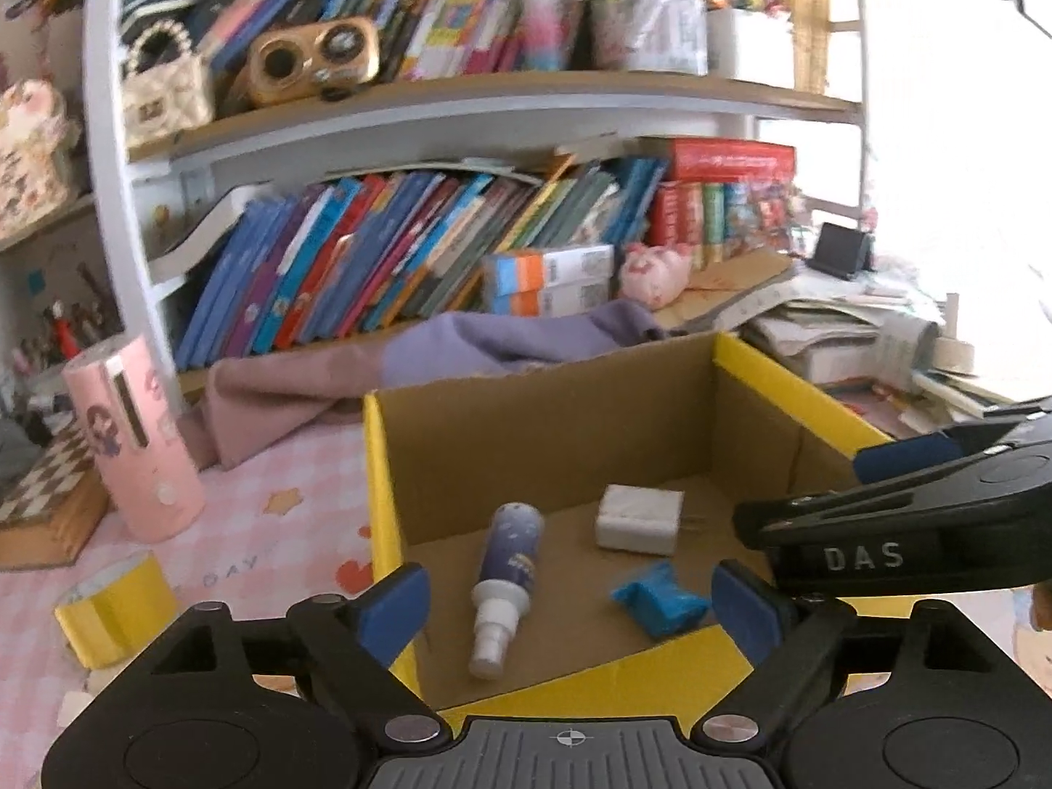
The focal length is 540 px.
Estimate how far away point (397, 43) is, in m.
0.459
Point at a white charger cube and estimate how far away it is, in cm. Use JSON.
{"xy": [637, 520], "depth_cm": 32.8}
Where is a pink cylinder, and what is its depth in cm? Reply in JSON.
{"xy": [125, 418], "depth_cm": 29.8}
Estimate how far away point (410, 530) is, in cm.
34.4
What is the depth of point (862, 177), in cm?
60.9
